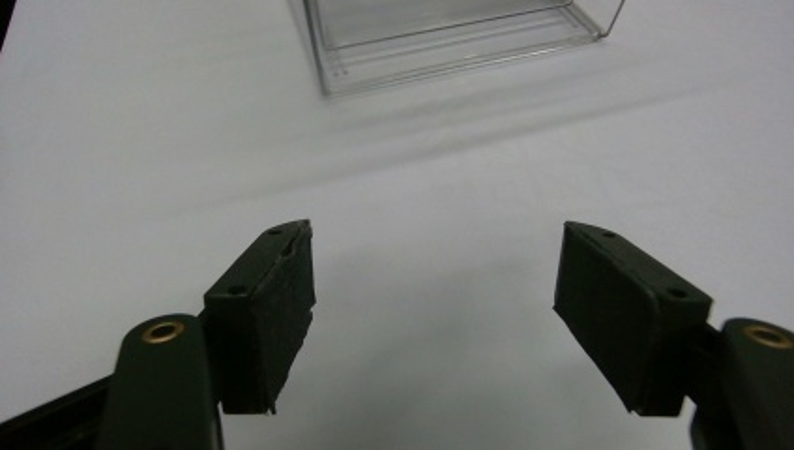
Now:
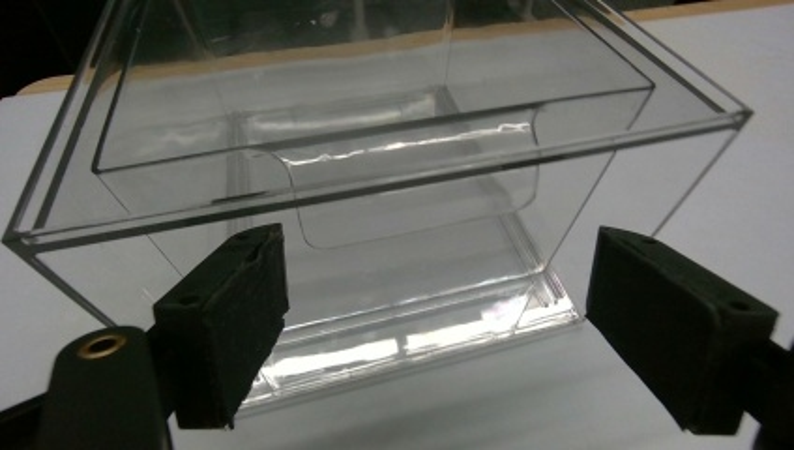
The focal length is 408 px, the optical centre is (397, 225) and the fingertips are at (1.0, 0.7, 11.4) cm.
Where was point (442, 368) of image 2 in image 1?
[493, 69]
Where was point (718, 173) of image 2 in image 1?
out of view
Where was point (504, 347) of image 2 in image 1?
[541, 56]
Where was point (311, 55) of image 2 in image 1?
out of view
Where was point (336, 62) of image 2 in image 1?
out of view
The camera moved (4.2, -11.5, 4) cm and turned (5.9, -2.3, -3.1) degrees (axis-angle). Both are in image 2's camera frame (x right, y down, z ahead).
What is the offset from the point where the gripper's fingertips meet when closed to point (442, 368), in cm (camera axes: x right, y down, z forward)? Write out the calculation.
In image 1: (493, 69)
Lens distortion: small
Without the rotation = (493, 69) rotated by (-5.9, 2.3, 3.1) degrees = (514, 120)
Parallax in y = 120 - 368 = -248 px
Pixels from centre = 120 - 225 = -105 px
Depth = (focal length · move down - pixels from centre · move ahead) / parallax = (408 · (-11.5) - (-105) · 4) / (-248) = (-4692 - (-420)) / (-248) = -4272 / (-248) = 17.2 cm
Right of the camera = (x - centre x) · depth / focal length = (442 - 397) · 17.2 / 408 = 1.9 cm
Down from the camera = (y - centre y) · depth / focal length = (368 - 225) · 17.2 / 408 = 6.0 cm
From the fingertips = (right, down, depth) - fingertips = (1.9, 6.0, 17.2) - (1.0, 0.7, 11.4) = (0.9, 5.3, 5.8) cm
Between the fingers? no
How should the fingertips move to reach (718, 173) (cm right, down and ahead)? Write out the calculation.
In image 1: out of view, so can't triangulate
Depth ≈ 24.2 cm
Right of the camera ≈ 19.3 cm
Down from the camera ≈ -3.1 cm
From the fingertips = (right, down, depth) - fingertips = (19.3, -3.1, 24.2) - (1.0, 0.7, 11.4) = (18.3, -3.8, 12.8) cm
Between the fingers? no
